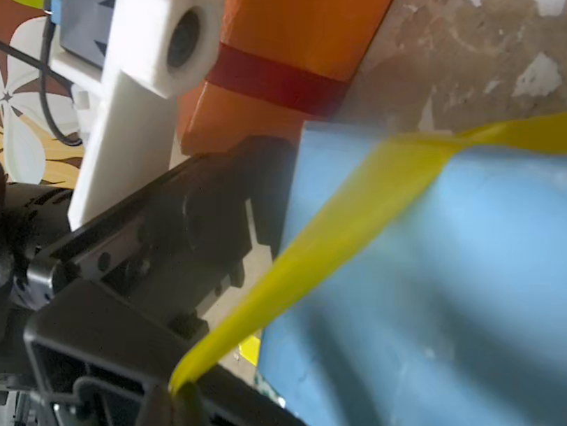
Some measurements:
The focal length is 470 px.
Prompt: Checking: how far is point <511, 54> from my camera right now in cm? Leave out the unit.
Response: 18.7

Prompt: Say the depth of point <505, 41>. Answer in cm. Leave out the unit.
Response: 18.9

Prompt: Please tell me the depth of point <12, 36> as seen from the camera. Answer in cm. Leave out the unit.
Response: 59.2

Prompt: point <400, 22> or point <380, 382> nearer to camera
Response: point <380, 382>

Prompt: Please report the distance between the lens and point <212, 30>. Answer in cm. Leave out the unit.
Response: 14.6

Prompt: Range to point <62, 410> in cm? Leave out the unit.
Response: 12.0

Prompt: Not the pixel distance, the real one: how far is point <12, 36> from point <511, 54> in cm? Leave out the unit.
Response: 64.7

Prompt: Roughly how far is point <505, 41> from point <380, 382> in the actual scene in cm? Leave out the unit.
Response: 13.2

